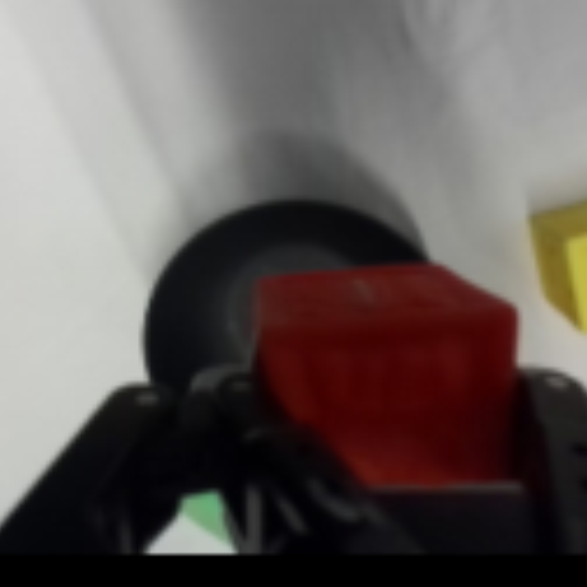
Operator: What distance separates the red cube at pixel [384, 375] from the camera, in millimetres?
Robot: About 119 mm from the camera.
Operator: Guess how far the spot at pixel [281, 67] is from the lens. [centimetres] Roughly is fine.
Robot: Estimated at 32 cm.
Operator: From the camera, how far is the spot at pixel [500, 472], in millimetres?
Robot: Estimated at 126 mm.
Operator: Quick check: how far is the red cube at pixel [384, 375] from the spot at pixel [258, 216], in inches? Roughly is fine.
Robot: Straight line: 8 in.
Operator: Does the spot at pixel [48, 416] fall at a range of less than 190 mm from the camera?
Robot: no
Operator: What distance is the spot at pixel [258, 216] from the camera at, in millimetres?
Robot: Its depth is about 302 mm.
